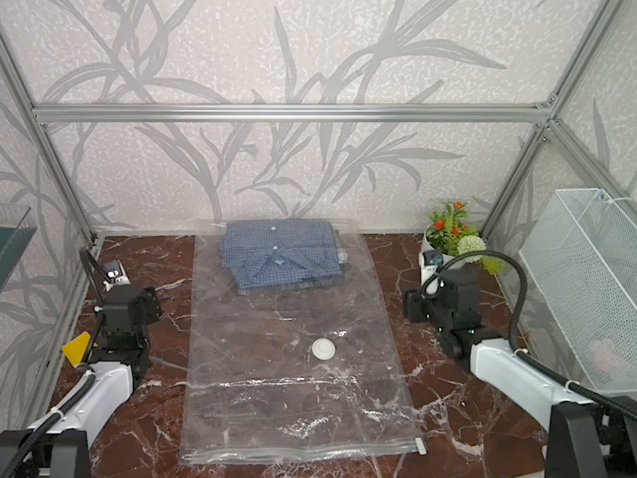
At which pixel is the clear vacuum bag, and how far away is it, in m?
(291, 357), 0.980 m
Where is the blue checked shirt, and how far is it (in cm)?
(258, 254), 111.9 cm
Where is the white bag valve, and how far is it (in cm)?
(323, 348), 97.5 cm
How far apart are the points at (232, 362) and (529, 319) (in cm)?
77.8
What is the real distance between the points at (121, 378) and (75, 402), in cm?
9.3
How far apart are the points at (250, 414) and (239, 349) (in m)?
0.158
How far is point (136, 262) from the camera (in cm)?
117.0
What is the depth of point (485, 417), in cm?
88.9
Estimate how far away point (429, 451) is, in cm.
83.4
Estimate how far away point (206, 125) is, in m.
1.007
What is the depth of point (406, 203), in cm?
119.8
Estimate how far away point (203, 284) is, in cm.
110.0
